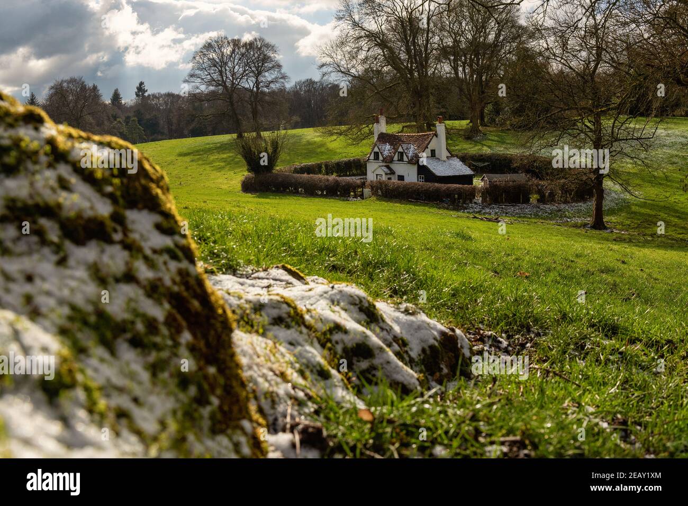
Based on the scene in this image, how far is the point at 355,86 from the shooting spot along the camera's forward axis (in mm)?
56906

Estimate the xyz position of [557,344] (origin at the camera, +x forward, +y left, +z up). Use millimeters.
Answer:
(6289, -2820, -1213)

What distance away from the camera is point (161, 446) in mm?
1837

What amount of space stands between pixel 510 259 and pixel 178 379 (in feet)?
39.3

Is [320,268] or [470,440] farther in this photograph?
[320,268]

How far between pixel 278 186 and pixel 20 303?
1754 inches

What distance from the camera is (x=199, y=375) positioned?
2.30 meters

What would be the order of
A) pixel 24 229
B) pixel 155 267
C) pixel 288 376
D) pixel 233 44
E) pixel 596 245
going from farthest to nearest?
pixel 233 44 → pixel 596 245 → pixel 288 376 → pixel 155 267 → pixel 24 229

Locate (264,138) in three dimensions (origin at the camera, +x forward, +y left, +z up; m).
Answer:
(49.69, 8.31, 11.96)

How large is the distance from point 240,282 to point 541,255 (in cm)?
1302

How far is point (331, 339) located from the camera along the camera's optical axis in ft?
12.6

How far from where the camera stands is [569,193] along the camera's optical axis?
41062 mm

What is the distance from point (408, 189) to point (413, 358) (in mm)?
38330

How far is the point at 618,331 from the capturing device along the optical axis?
710cm

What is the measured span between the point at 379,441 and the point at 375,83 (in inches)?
2319

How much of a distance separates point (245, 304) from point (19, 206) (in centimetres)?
181

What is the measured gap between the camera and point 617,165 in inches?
1898

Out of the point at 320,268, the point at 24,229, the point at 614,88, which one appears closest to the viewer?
the point at 24,229

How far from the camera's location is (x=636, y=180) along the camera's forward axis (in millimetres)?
49250

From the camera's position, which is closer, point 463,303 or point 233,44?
point 463,303

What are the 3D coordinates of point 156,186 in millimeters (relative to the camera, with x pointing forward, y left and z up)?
(2967, 1166, 417)

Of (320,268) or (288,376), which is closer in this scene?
(288,376)

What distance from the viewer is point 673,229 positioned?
33.9 meters
